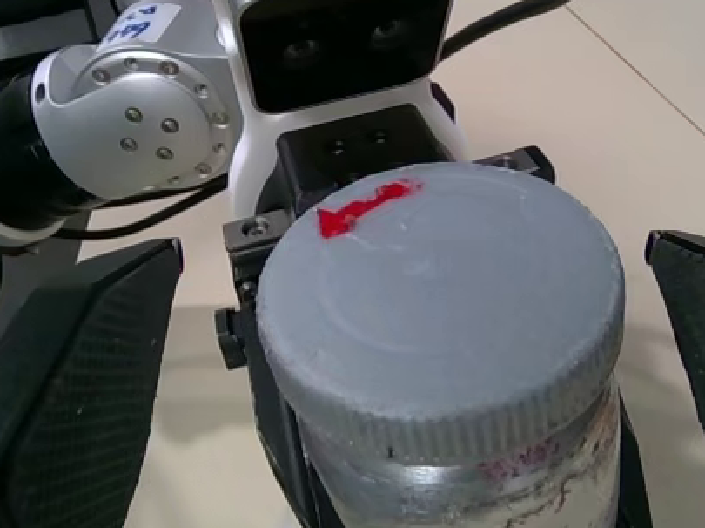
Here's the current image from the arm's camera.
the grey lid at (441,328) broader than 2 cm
yep
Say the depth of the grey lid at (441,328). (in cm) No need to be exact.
8 cm
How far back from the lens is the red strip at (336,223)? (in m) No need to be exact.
0.09 m
